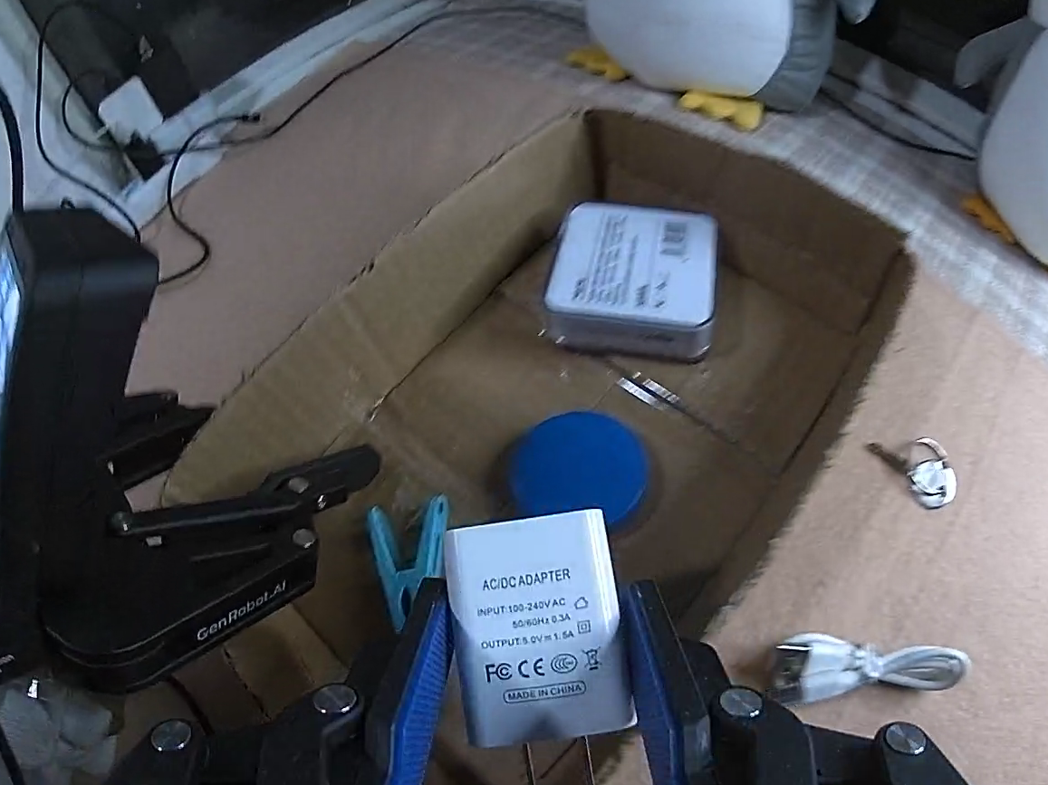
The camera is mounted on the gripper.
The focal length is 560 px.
Can the hand, opened 1 cm, get around the adapter near <531, 584>? Write 1 for yes and 0 for no.
0
From where this photo was taken, how far away is the blue oval gadget near <581, 457>, in centimeters? Leave out the unit.
20.2
The adapter near <531, 584> is how far from the camera, in centimeters? Leave out the unit.
10.7
